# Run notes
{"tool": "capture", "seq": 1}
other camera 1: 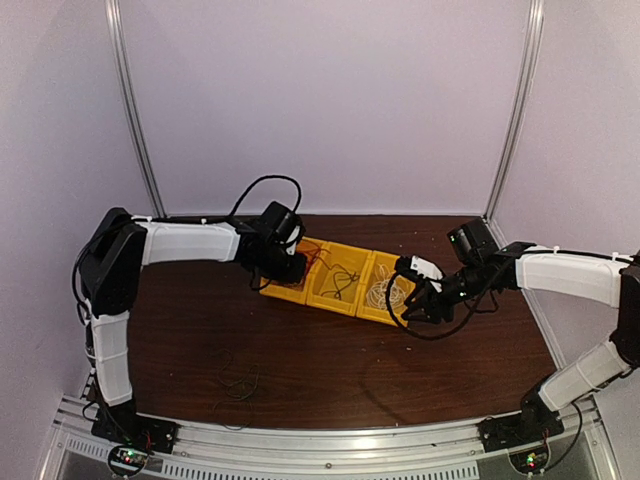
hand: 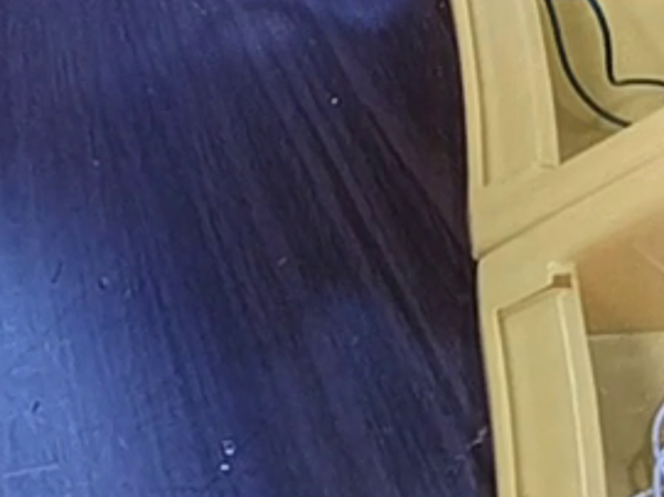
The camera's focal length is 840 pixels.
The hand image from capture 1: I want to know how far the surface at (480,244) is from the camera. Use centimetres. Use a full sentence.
In camera coordinates, the surface at (480,244) has a depth of 19 centimetres.
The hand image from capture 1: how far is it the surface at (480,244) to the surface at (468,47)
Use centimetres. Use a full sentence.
The distance separating the surface at (480,244) and the surface at (468,47) is roughly 6 centimetres.
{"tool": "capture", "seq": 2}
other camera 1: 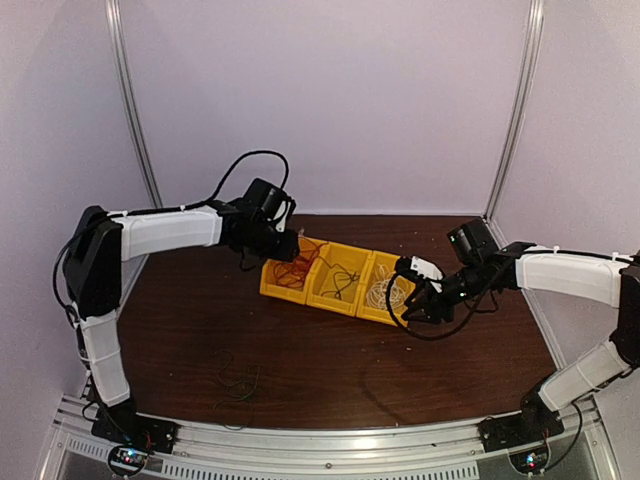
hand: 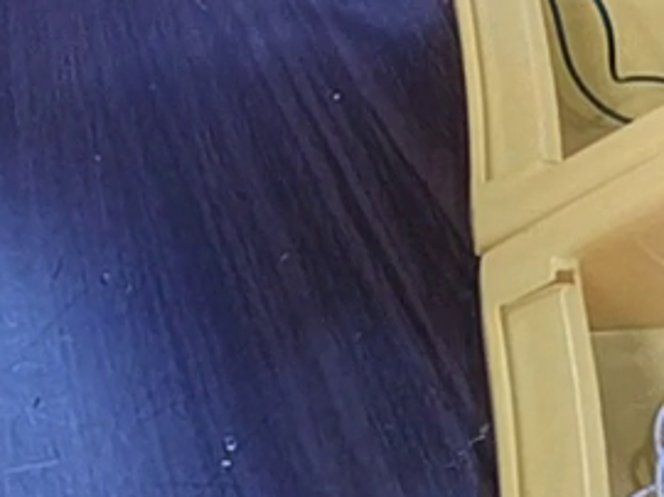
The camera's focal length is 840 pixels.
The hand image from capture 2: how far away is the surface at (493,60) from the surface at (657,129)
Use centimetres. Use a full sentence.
The surface at (657,129) and the surface at (493,60) are 7 centimetres apart.
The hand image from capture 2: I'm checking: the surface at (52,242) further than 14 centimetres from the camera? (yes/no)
yes
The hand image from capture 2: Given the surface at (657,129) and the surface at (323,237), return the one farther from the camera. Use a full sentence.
As for the surface at (657,129) and the surface at (323,237), the farther away is the surface at (323,237).
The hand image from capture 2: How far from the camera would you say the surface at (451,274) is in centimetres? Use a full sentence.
Measured from the camera, the surface at (451,274) is 23 centimetres away.
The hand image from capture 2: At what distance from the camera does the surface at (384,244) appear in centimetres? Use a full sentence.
The camera sees the surface at (384,244) at a depth of 23 centimetres.
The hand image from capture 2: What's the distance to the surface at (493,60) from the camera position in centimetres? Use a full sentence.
From where the picture was taken, the surface at (493,60) is about 21 centimetres away.
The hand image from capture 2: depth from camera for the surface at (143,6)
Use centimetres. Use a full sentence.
The distance between the camera and the surface at (143,6) comes out to 29 centimetres.
